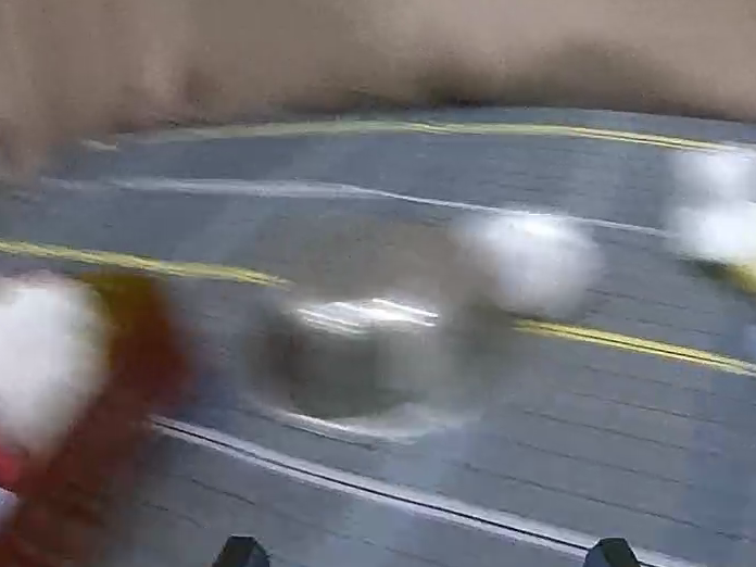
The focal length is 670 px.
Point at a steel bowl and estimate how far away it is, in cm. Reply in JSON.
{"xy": [383, 335], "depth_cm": 25.1}
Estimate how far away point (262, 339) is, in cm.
28.1
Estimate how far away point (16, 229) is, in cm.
49.6
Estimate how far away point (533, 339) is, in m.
0.289
